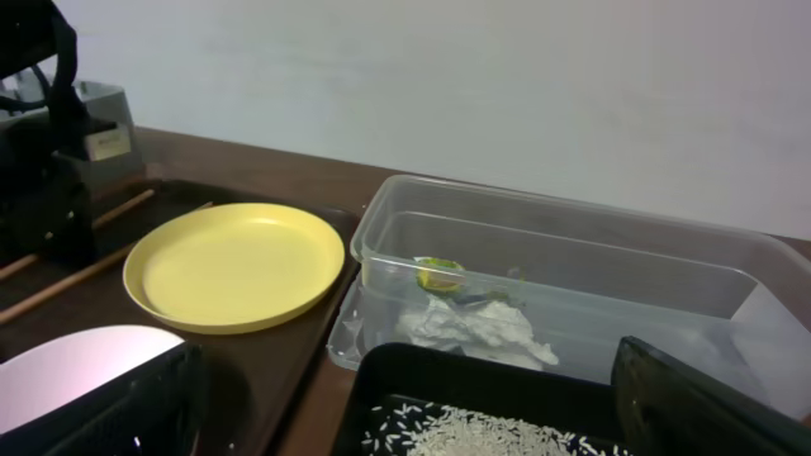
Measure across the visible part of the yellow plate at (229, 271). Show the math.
True span ≈ 17.9 cm
Opposite edges: (124, 269), (340, 269)
Span in the image = 340 - 124 = 216 px
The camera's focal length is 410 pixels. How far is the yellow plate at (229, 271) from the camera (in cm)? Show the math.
Distance = focal length * true span / span in the image = 410 * 17.9 / 216 = 34.0 cm
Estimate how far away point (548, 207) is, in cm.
34.3
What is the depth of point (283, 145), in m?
0.642
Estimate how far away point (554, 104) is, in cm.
53.0
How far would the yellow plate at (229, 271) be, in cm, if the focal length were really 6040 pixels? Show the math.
Distance = focal length * true span / span in the image = 6040 * 17.9 / 216 = 500.5 cm
